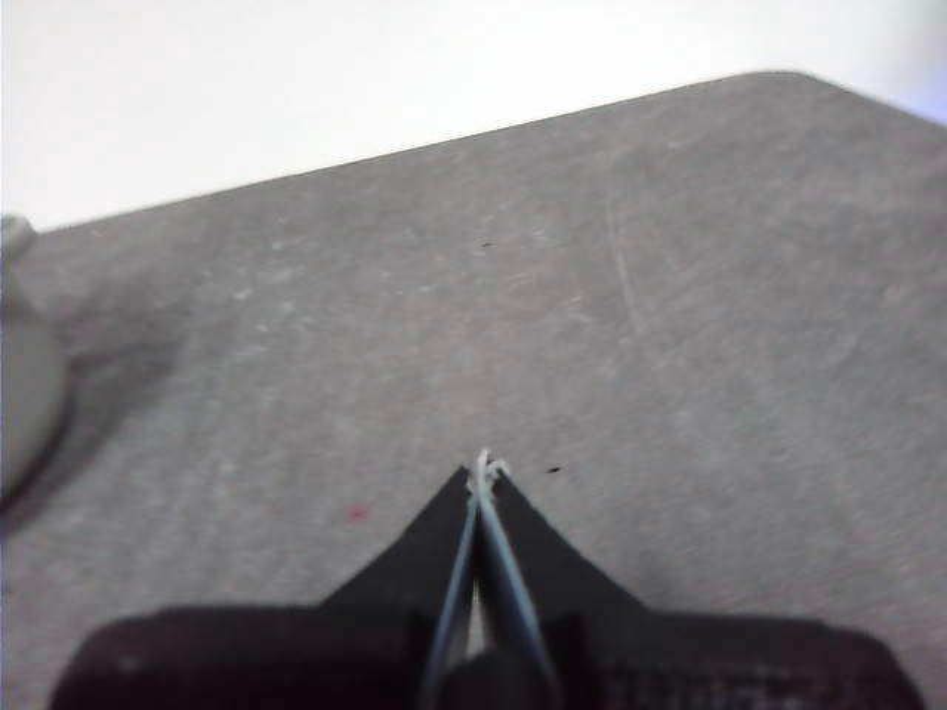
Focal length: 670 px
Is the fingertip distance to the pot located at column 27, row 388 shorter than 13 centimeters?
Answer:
no
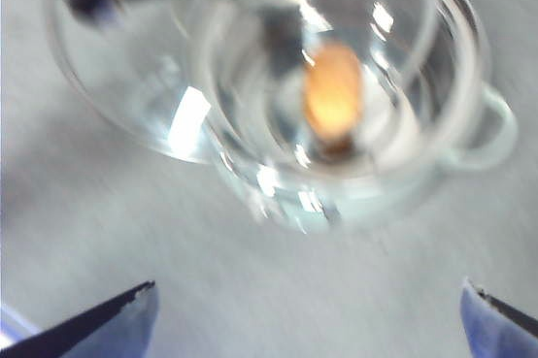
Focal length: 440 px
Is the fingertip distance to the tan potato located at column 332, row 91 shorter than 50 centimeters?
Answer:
yes
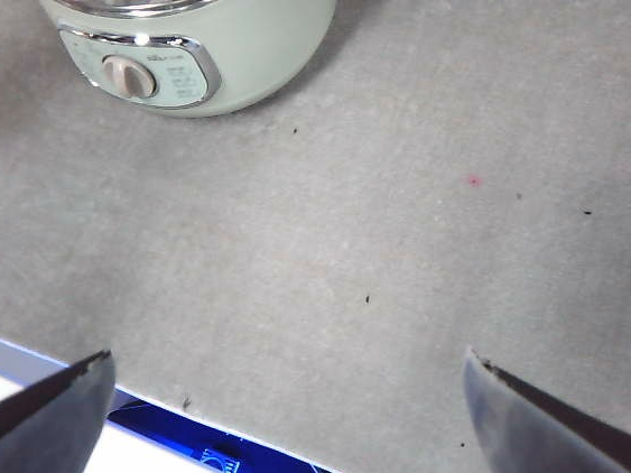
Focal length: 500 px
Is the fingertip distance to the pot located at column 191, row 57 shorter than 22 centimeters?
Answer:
no
